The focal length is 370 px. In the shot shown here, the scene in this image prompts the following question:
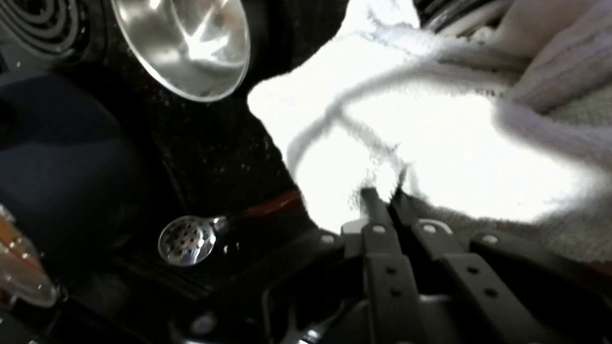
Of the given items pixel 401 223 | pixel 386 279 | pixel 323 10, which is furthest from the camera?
pixel 323 10

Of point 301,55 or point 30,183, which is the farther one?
point 30,183

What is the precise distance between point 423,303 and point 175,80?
0.25 metres

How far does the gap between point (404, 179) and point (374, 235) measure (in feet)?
0.13

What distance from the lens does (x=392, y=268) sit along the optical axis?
0.10 meters

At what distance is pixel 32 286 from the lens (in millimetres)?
407

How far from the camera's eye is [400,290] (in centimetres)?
8.9

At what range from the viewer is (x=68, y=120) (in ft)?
1.15

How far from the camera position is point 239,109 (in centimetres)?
32.1

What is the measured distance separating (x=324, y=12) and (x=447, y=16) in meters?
0.08

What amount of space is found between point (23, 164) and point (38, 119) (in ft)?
0.15

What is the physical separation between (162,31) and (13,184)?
17.1cm

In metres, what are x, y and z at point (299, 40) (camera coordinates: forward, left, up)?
(0.256, 0.004, 0.091)

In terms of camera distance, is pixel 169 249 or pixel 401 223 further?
pixel 169 249

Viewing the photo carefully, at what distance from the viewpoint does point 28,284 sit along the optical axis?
0.41 m

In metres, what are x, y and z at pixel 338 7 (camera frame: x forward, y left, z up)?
(0.231, -0.021, 0.103)

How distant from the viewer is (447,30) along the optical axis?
194mm

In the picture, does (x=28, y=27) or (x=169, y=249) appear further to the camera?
(x=169, y=249)

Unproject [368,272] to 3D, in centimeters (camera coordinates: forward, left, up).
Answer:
(9.6, -1.6, -2.6)

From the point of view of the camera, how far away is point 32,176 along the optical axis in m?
0.31

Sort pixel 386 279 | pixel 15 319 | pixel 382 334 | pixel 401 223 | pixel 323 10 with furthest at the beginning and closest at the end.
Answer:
pixel 15 319 → pixel 323 10 → pixel 401 223 → pixel 386 279 → pixel 382 334

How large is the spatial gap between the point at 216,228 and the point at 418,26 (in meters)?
0.34

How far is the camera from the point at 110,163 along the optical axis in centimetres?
36.7
